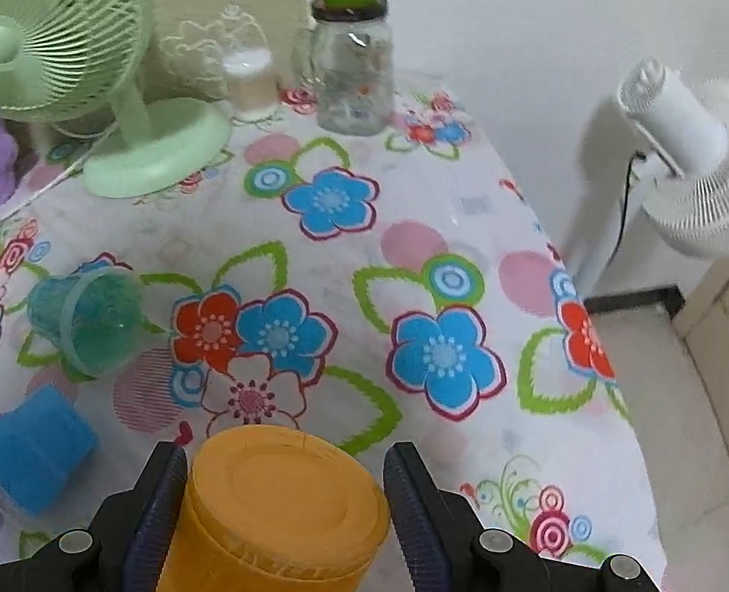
Tell me the distance from the camera to the spot at [592, 401]. Report lengths in inches. No need to be exact. Number only.
=> 11
Estimate the camera's range to the spot at [123, 191]. Report lengths in inches. No need to be exact. Number only.
=> 16
What distance is there between the spot at [592, 401] and the spot at [123, 191] (inches)? No need to be exact. Number only.
=> 18
Find the distance between the spot at [258, 98] and the camera. Report lengths in inches. No need to be exact. Number only.
=> 18
Estimate how far the spot at [579, 461] lies from the spot at [611, 240] in the physical scene. Report lengths in inches. No need to be exact. Number only.
=> 20
Roughly how far is the spot at [146, 21] from the spot at [377, 97] in the actual scene (inches)? No need to be exact. Number only.
=> 9
Find the depth of the spot at [611, 240]. Report lengths in inches. No need to be exact. Number only.
=> 26
